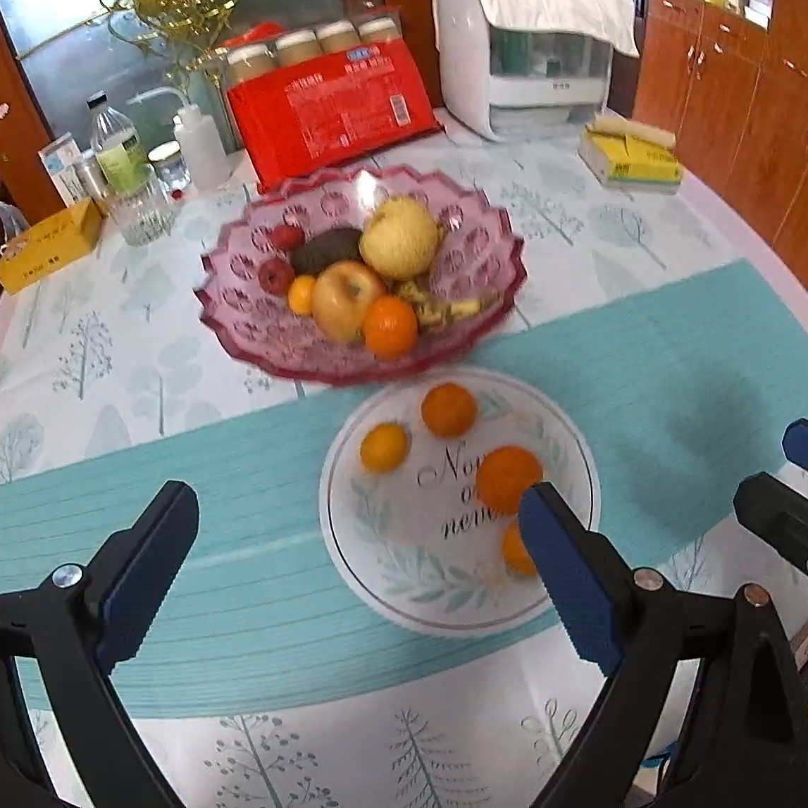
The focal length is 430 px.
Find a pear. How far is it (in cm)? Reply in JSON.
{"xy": [400, 238], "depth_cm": 32.5}
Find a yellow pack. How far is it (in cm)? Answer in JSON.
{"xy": [631, 157], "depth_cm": 44.0}
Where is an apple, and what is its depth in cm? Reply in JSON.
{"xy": [346, 301], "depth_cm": 33.2}
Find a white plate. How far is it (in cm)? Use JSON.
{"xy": [413, 597], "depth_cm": 25.2}
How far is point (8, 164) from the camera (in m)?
0.519
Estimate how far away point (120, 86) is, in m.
0.525
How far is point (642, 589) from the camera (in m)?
0.062
